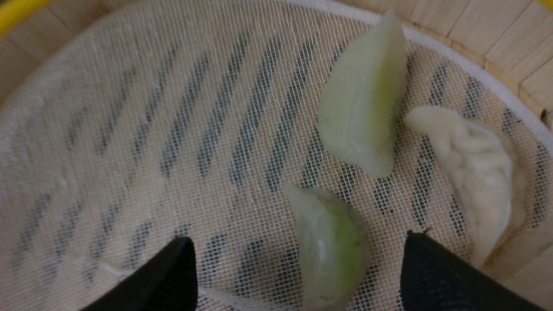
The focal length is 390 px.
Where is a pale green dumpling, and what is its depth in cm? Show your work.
Pixel: (363, 91)
Endpoints: (350, 164), (373, 28)
Apparent size = sqrt((373 - 350)^2 + (164 - 28)^2) = 138 px
Actual size: about 5.1 cm
Depth = focal length * actual size / apparent size = 390 * 5.1 / 138 = 14.4 cm
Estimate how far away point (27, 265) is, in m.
0.140
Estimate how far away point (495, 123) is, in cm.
14.7
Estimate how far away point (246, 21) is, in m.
0.166
